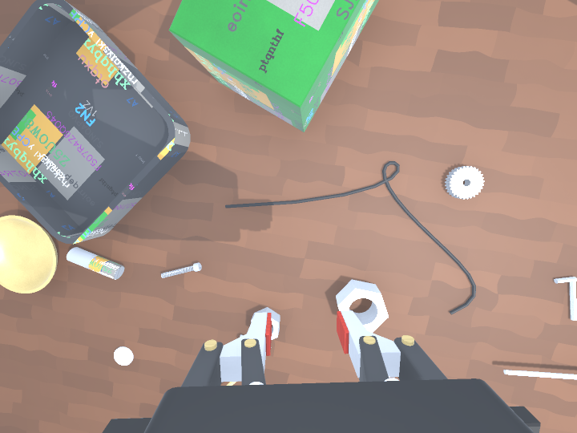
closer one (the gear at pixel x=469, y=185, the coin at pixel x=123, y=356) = gear
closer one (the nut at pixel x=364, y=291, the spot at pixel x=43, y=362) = nut at pixel x=364, y=291
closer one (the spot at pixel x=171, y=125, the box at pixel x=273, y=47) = box at pixel x=273, y=47
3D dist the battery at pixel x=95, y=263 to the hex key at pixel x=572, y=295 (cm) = 43.0
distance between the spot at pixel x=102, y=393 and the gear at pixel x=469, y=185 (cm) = 41.8
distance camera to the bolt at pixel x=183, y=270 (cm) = 25.5
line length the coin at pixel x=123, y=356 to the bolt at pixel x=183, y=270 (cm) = 12.1
